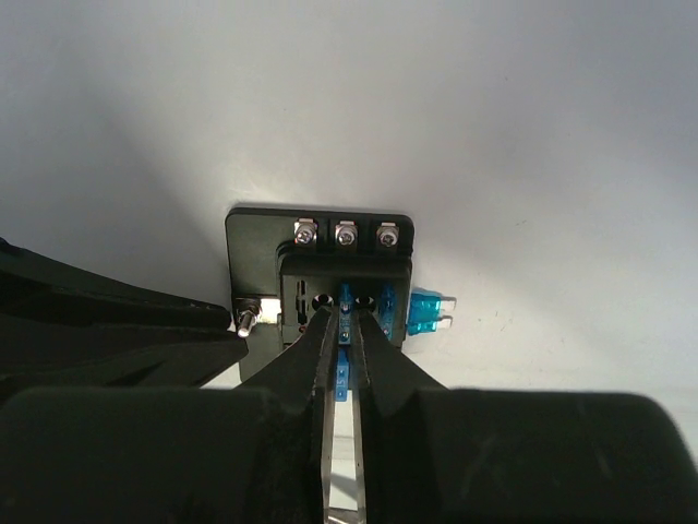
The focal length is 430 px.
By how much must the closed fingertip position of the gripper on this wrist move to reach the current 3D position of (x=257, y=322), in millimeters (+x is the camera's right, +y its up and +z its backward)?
(-31, -5, -19)

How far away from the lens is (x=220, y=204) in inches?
6.12

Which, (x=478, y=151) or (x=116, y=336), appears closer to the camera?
(x=116, y=336)

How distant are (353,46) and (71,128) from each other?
9.9cm

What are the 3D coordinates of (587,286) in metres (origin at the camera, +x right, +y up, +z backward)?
(0.094, -0.009, -0.171)

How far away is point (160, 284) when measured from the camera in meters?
0.171

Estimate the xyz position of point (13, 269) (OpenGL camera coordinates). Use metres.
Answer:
(-0.089, -0.001, -0.112)

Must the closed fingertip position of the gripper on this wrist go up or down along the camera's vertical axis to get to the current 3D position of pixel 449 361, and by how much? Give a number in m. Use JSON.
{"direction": "down", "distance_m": 0.025}

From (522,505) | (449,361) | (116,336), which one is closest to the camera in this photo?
(522,505)

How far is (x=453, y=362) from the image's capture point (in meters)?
0.191

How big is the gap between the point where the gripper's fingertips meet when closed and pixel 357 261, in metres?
0.021

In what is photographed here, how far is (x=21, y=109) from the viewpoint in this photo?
0.142 m

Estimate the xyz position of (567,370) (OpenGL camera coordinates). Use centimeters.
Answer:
(9.7, -4.8, -19.2)

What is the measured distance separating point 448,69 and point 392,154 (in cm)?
3.2

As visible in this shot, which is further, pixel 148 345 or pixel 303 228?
pixel 303 228

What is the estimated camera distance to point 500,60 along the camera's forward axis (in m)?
0.132

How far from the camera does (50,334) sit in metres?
0.104

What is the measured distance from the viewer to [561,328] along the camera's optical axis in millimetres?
181

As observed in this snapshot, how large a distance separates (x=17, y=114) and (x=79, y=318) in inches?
2.97

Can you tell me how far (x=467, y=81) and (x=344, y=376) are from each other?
10.7 centimetres

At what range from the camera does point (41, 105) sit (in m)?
0.141

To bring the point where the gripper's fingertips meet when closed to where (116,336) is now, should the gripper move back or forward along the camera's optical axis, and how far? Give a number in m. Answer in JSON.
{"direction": "back", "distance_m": 0.028}

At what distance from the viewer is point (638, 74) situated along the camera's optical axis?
5.22 inches

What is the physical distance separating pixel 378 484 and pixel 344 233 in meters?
0.099

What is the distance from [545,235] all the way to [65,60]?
0.174 meters

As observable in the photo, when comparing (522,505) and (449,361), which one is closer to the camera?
(522,505)

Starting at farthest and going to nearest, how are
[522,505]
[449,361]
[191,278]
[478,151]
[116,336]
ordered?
[449,361], [191,278], [478,151], [116,336], [522,505]
